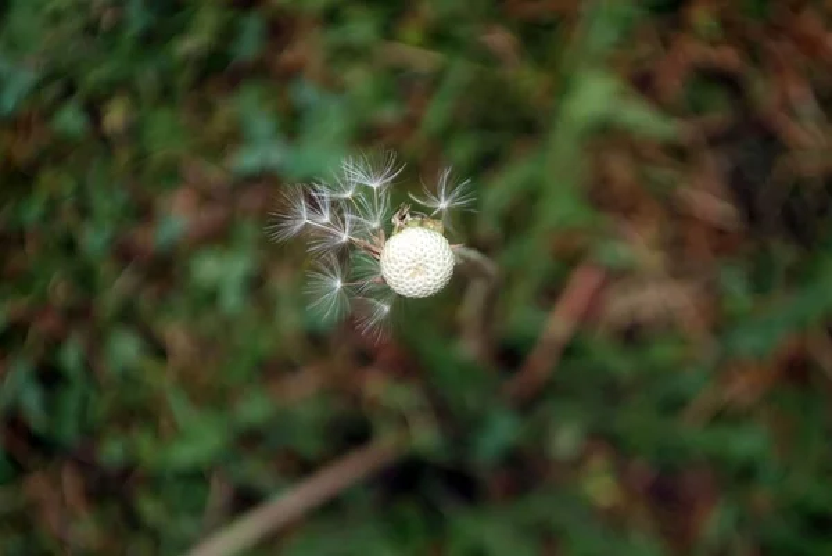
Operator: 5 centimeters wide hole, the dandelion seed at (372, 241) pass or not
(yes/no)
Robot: yes
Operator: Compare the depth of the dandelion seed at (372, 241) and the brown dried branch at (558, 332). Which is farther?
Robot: brown dried branch
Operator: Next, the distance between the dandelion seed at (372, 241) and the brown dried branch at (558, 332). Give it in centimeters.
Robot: 10.2
